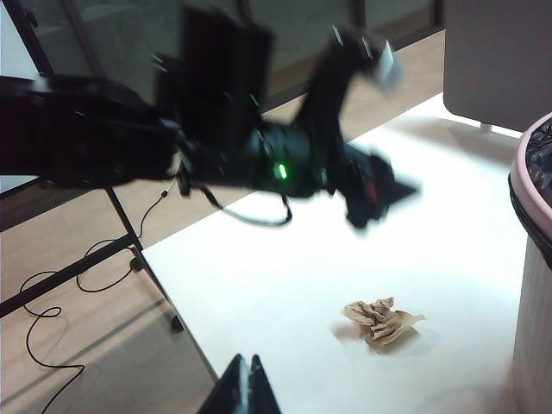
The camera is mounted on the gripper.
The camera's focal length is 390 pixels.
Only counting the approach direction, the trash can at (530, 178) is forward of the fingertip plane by 17.0 centimeters.
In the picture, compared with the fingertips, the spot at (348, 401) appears lower.
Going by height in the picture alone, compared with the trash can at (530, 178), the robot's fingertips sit lower.
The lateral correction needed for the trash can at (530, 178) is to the right.
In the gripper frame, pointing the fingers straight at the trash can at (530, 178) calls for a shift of 16.8 centimeters right and 3.8 centimeters down.
